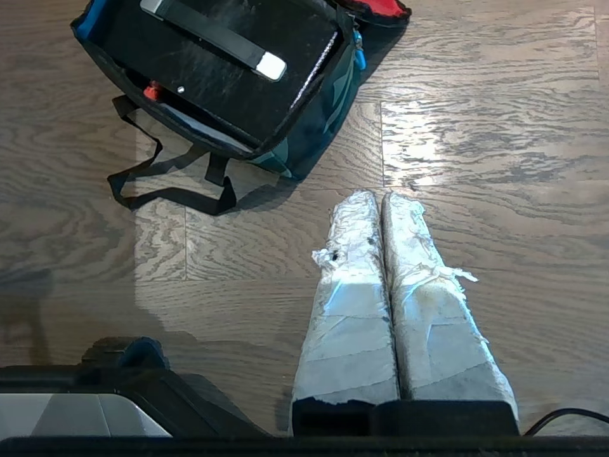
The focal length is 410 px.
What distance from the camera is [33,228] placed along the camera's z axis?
0.684m

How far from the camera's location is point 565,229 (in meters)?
0.556

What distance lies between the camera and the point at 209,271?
0.636 meters

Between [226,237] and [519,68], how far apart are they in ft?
1.650

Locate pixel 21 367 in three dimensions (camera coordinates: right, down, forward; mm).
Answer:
(-290, 143, 450)

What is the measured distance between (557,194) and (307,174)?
363 millimetres

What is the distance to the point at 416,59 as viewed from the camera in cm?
60.5

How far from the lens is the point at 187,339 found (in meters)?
0.636

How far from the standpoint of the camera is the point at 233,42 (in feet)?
1.613

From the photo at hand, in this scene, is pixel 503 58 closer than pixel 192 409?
No

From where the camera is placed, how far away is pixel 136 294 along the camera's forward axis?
0.652 meters

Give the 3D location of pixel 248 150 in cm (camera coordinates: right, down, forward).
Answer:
(-6.6, -9.1, 49.3)

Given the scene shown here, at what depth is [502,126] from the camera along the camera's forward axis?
22.81 inches

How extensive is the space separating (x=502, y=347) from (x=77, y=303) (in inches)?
25.22

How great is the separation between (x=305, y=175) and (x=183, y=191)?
0.619 ft

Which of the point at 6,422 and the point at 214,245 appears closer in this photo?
the point at 6,422

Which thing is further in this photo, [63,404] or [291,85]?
[291,85]

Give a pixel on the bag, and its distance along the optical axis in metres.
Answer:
[310,126], 0.520 metres
